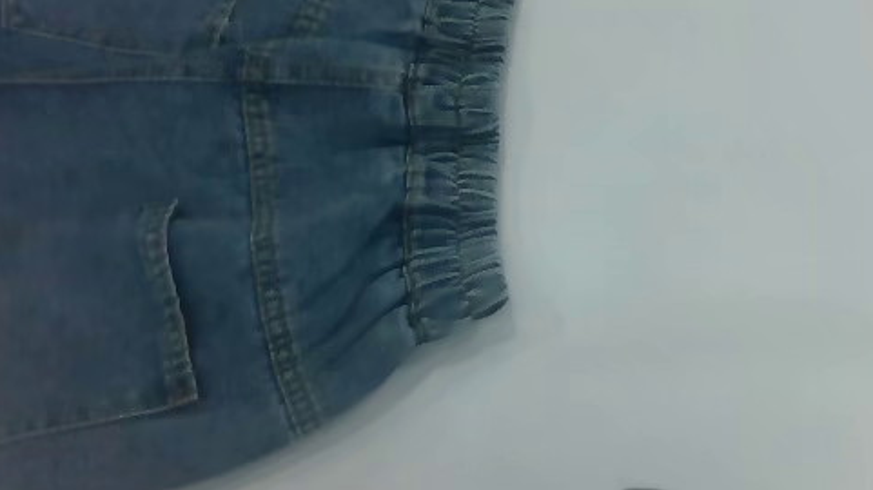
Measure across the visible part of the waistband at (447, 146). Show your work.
True size ≈ 4.3 cm
Edge pixels: (407, 145), (498, 148)
Size in the image = √((498 - 407)² + (148 - 145)²) = 91 px
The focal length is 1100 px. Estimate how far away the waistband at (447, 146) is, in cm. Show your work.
Depth = focal length × true size / size in the image = 1100 × 4.3 / 91 = 52.0 cm
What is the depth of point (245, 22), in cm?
53.3
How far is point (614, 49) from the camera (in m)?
0.572
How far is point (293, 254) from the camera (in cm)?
48.4
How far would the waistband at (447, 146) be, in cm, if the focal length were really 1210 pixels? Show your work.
Depth = focal length × true size / size in the image = 1210 × 4.3 / 91 = 57.2 cm
